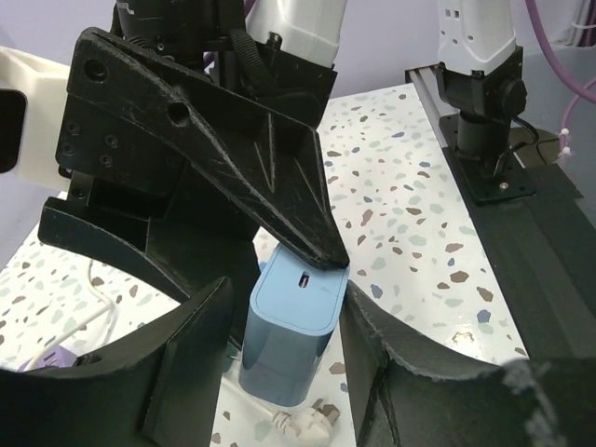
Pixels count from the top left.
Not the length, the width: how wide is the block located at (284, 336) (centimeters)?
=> 2.6 centimeters
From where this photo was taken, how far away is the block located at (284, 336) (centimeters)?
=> 10.9 centimeters
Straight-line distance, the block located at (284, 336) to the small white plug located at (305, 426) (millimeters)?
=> 226 millimeters
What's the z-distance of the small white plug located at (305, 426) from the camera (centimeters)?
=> 29.3 centimeters
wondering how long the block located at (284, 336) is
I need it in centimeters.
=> 5.0 centimeters
